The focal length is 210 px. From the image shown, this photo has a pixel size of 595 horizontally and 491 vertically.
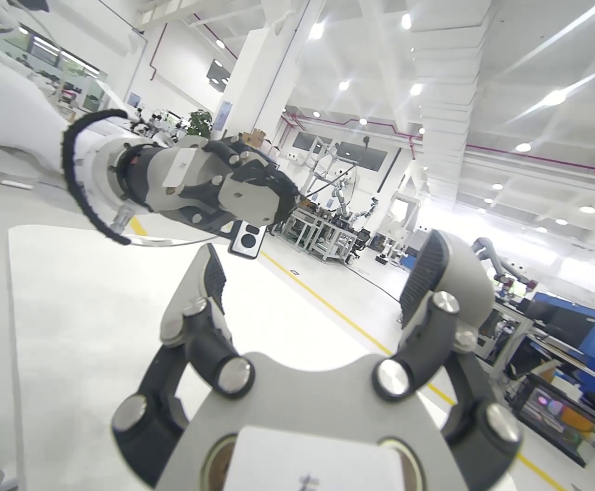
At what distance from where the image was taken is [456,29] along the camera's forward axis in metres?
4.418

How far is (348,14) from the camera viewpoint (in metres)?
5.485

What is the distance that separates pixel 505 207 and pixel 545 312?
5087 millimetres

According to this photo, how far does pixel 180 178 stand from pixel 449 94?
727.8 centimetres

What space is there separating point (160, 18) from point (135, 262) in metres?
9.202

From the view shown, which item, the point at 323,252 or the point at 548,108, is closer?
the point at 323,252

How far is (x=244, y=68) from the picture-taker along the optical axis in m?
5.124

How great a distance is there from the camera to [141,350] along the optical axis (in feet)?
1.010

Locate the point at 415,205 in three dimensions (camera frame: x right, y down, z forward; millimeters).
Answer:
(3344, -797, 6869)

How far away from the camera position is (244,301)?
0.550 metres

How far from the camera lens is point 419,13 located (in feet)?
15.043

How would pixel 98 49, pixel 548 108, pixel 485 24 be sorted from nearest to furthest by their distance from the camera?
pixel 485 24
pixel 548 108
pixel 98 49

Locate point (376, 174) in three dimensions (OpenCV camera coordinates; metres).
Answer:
(2.136, -1.914, 7.189)

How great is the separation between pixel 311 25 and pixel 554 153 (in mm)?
7250

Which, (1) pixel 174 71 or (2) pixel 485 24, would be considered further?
(1) pixel 174 71

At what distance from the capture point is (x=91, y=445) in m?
0.198

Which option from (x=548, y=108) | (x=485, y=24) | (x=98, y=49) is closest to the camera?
(x=485, y=24)

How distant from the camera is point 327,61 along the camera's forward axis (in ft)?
21.248

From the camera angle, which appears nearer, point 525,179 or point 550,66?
point 550,66

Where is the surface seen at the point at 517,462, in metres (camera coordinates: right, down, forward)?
(1.413, 1.628, 1.424)

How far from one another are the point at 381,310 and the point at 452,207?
5440 mm

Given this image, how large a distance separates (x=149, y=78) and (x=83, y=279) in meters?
8.768

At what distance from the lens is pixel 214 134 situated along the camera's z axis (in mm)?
5318
